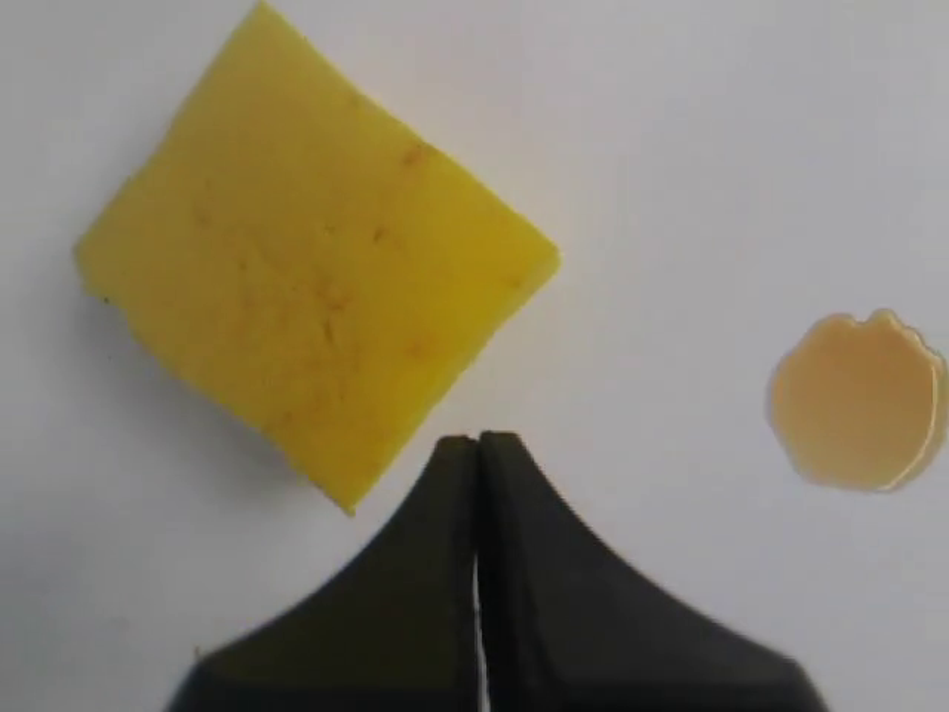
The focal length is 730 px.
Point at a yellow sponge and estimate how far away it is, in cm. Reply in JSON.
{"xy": [313, 273], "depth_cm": 20.9}
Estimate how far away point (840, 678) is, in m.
0.24
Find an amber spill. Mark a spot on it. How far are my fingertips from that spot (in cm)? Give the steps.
Where the fingertips would meet: pixel (481, 517), depth: about 12.0 cm
Amber spill: pixel (857, 401), depth: about 23.7 cm
Forward = object depth - fingertip depth = 23.7 - 12.0 = 11.7 cm
Right of the fingertips: about 12.3 cm
Down from the fingertips: about -0.7 cm
Total distance = sqrt(forward^2 + right^2 + down^2) = sqrt(11.7^2 + 12.3^2 + (-0.7)^2) = 17.0 cm
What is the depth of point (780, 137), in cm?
24.1
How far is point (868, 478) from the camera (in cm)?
23.7
